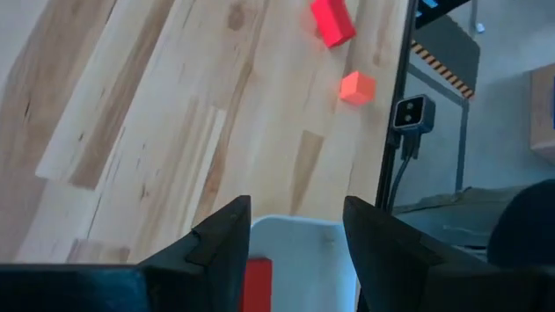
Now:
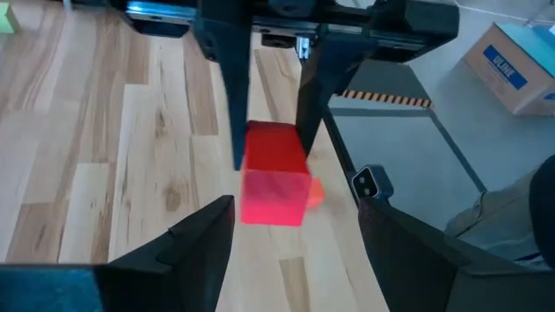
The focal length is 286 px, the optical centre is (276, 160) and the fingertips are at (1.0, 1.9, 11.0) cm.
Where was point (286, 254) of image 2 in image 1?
[311, 128]
